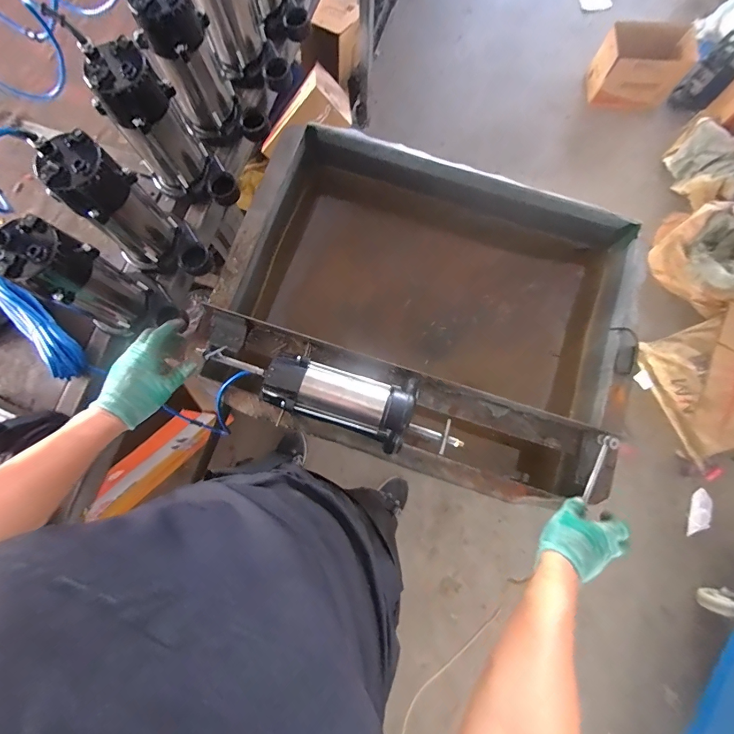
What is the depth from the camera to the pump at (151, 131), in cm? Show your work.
Edges: (87, 42), (220, 205)
True span across the view ≈ 34.7 cm
Apparent span = √((220 - 87)² + (205 - 42)²) = 210 px
Focal length ≈ 380 px
Depth = focal length × true span / apparent span = 380 × 34.7 / 210 = 62.8 cm
